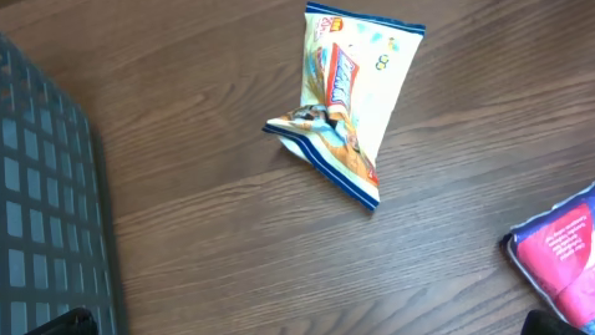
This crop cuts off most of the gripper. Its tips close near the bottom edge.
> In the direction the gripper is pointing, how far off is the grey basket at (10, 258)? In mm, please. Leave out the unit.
152
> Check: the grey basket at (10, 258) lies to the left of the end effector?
yes
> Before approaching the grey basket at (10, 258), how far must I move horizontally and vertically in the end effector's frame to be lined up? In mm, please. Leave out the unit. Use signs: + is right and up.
-197, -90
